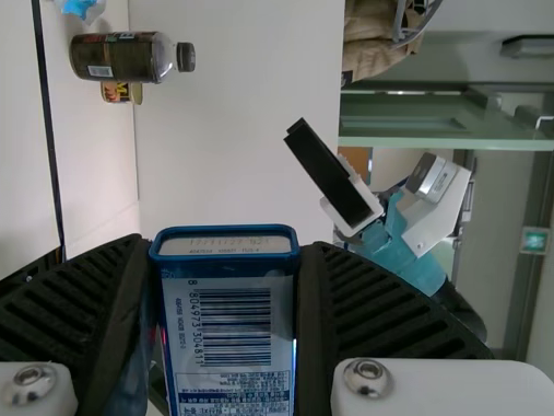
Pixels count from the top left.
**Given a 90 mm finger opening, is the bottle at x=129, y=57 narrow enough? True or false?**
true

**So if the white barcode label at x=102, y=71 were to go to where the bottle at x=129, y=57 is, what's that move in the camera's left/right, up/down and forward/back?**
43 mm right, 13 mm up, 17 mm back

